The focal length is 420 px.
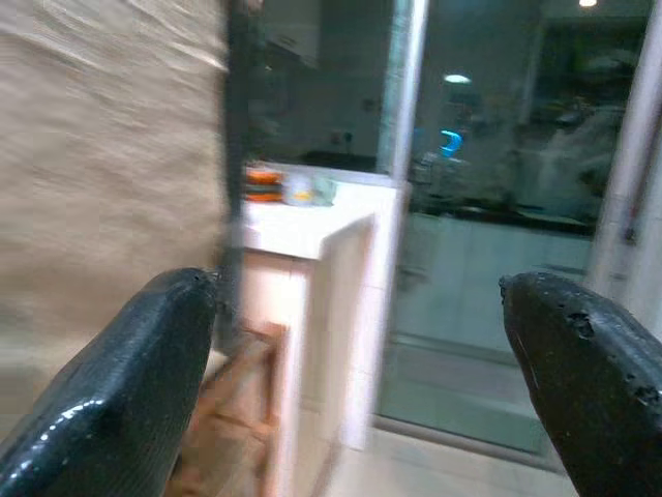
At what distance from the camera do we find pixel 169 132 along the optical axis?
0.370m

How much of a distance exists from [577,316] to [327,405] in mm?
965

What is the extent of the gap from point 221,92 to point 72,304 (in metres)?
0.265

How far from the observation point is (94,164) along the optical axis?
11.76 inches

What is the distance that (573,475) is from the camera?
0.076m

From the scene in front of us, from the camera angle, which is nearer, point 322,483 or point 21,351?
point 21,351

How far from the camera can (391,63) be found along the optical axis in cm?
109.0

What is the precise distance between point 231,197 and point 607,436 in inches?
18.61

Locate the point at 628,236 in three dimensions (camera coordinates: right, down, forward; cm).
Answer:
(74.6, -1.6, 105.6)

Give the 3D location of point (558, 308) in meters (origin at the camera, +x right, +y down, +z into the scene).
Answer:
(0.040, 0.012, 0.075)

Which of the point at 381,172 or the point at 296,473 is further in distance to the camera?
the point at 381,172

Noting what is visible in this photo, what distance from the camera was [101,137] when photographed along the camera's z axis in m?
0.303

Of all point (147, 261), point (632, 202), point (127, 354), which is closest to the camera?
point (127, 354)

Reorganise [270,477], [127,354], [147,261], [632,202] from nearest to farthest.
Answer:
[127,354], [147,261], [270,477], [632,202]

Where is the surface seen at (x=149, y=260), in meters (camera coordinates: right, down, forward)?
(-0.161, 0.015, 0.364)

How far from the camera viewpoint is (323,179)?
1.015m

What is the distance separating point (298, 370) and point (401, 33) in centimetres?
86.1

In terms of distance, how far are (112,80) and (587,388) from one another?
344mm

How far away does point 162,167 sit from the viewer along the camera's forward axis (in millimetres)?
367

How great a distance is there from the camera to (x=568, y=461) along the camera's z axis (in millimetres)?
77

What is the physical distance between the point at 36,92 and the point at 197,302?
0.254m

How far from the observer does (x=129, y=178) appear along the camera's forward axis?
13.08 inches

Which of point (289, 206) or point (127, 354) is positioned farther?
point (289, 206)
